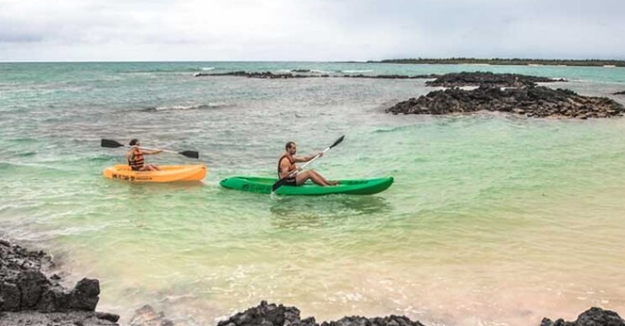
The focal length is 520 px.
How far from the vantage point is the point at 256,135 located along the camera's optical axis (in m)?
25.8

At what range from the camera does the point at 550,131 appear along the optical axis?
2519 centimetres

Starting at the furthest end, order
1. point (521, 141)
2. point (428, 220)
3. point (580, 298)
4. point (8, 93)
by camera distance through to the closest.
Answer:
point (8, 93)
point (521, 141)
point (428, 220)
point (580, 298)

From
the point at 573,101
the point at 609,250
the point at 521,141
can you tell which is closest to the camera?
the point at 609,250

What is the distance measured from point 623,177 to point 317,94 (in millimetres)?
38707

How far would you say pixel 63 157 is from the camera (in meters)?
18.4

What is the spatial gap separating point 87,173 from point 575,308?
14.1 metres

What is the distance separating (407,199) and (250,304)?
6861 millimetres

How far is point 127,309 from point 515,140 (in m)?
19.3

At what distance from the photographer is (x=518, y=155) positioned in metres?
18.9

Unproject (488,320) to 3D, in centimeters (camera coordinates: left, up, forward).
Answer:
(-234, -210, 675)

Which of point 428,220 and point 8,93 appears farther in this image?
point 8,93

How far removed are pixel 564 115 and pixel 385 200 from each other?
22.5 meters

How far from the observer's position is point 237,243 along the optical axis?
992 centimetres

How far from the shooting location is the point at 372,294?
762 centimetres

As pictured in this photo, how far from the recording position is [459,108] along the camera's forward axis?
111ft

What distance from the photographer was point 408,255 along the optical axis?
9.18 meters

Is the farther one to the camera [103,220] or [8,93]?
[8,93]

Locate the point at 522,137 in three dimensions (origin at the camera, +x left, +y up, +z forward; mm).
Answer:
(-9477, 1137, 23511)

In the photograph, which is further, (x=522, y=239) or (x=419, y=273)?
(x=522, y=239)

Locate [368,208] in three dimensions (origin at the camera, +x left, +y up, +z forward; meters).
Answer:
(-1.33, -1.11, 12.37)

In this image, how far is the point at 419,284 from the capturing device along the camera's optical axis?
7954mm

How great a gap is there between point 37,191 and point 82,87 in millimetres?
50995
